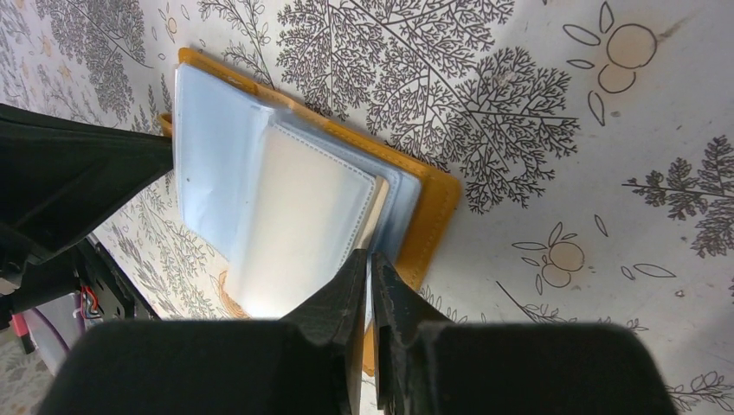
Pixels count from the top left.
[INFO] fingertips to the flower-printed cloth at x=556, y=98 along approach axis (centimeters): 0.9
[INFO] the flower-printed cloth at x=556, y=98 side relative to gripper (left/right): right
